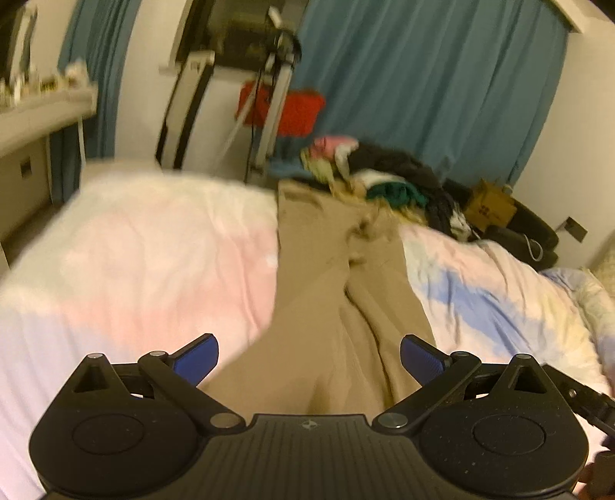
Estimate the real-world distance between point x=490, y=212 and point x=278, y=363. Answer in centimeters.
175.8
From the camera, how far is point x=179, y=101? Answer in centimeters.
98.6
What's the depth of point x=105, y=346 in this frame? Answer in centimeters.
22.9
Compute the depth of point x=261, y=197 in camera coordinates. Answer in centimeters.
56.5
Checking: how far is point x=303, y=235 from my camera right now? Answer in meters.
0.461
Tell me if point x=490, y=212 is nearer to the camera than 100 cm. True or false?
False
